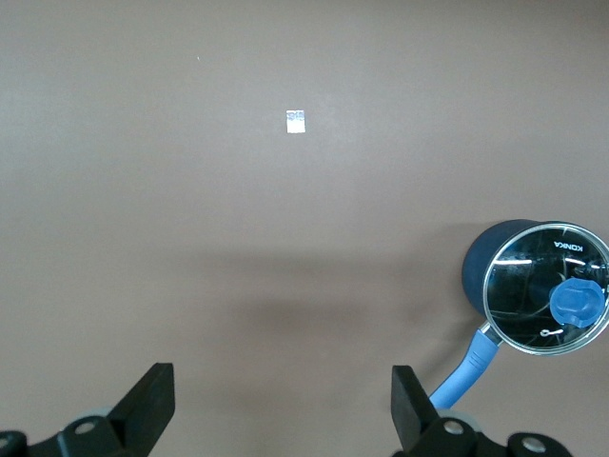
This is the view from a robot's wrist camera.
proximity winner point (x=228, y=285) vs point (x=532, y=290)	point (x=532, y=290)
point (x=232, y=253) z distance from camera	547 millimeters
measured depth of point (x=461, y=176)	528 millimeters
Euclidean distance point (x=232, y=253) to point (x=557, y=271)	436 millimeters
point (x=301, y=187) depth estimate	533 millimeters
distance from camera to point (x=525, y=177)	526 millimeters
